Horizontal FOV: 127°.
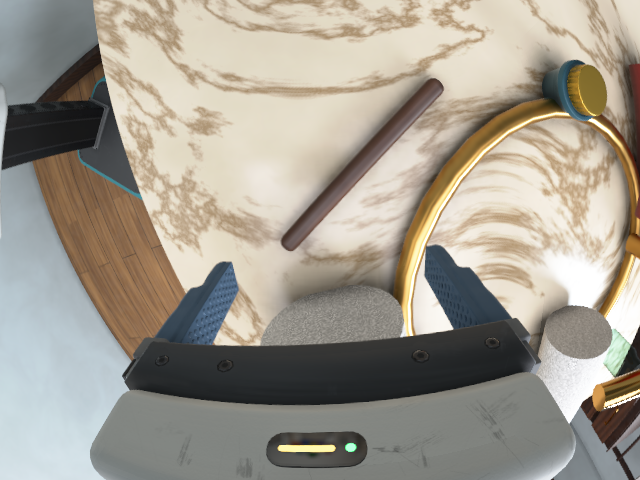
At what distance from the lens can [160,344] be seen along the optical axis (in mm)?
77

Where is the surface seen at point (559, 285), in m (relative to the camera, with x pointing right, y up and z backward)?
(0.375, -0.071, -0.340)

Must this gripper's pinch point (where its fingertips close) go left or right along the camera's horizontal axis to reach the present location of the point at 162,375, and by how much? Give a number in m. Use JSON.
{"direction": "left", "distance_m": 0.048}

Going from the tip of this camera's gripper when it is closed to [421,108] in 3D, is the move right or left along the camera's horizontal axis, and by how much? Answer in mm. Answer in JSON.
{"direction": "right", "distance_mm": 92}

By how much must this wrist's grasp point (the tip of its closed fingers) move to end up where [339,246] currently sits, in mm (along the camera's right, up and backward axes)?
(17, 9, -161)

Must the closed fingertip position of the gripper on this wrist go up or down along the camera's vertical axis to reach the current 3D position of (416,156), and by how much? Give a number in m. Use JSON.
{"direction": "up", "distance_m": 0.104}

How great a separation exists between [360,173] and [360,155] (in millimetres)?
18

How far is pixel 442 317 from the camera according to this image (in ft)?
1.181

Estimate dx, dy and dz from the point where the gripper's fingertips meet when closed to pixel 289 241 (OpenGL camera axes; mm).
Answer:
(-37, 15, -138)

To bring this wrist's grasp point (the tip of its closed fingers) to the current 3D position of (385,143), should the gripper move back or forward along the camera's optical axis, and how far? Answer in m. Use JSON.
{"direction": "forward", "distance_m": 0.097}

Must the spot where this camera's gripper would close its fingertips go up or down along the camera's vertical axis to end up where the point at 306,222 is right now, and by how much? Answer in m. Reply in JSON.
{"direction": "up", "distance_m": 0.035}

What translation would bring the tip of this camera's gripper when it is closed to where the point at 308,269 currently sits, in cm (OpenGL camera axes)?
(-1.9, -1.8, -17.3)

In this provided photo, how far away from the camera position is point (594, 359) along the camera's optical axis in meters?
0.249

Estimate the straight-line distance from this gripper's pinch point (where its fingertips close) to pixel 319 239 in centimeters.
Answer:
15.9

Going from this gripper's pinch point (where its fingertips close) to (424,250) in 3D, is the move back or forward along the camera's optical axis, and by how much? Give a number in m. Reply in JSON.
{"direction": "forward", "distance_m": 0.134}

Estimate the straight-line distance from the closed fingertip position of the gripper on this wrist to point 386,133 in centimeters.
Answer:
16.1

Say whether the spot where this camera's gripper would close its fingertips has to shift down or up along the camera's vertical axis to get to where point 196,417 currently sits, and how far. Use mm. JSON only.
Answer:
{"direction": "down", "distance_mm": 23}

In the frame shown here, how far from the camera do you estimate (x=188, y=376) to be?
6.5 cm

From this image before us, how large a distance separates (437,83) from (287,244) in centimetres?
22.5
